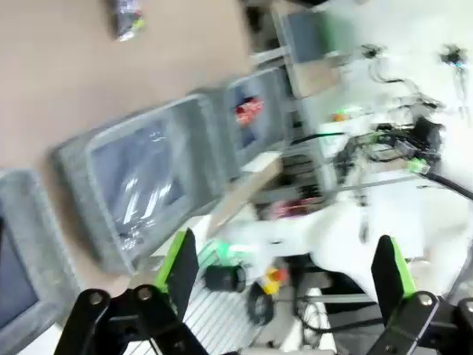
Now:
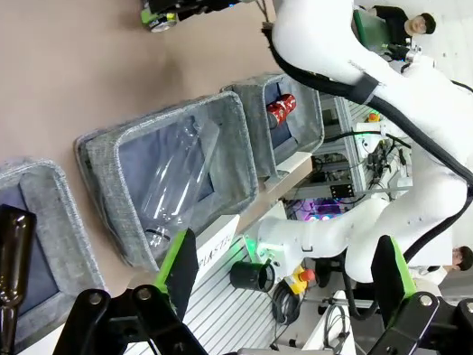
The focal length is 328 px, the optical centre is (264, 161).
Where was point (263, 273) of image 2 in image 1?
[234, 275]
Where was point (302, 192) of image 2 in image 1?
[270, 195]
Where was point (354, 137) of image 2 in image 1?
[317, 139]
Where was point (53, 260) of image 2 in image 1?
[31, 268]
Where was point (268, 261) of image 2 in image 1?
[239, 263]
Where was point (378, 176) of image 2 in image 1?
[343, 175]
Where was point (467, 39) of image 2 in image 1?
[428, 37]
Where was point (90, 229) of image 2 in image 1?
[65, 235]
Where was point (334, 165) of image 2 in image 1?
[299, 167]
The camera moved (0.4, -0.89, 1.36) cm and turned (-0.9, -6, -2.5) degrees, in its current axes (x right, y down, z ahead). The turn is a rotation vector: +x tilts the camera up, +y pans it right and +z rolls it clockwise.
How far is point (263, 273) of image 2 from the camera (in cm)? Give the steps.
Same point in image 1: (234, 275)
Lens distortion: small
Without the rotation = (234, 275) rotated by (0.9, 6, 2.5) degrees = (264, 268)
Parallax in y = 268 - 273 = -5 px, too small to triangulate
Estimated depth ≈ 88.6 cm
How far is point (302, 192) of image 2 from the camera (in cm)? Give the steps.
Same point in image 1: (270, 195)
Lens distortion: small
Without the rotation = (270, 195) rotated by (0.9, 6, 2.5) degrees = (303, 191)
Parallax in x = 303 - 302 = 1 px, too small to triangulate
Estimated depth ≈ 221.1 cm
